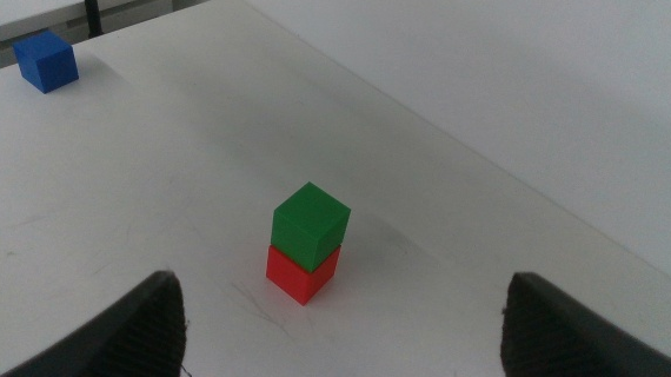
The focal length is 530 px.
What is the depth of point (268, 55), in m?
0.826
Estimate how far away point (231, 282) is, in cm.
54.5
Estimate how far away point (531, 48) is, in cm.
61.1
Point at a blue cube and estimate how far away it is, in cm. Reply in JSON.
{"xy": [47, 59], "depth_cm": 67.7}
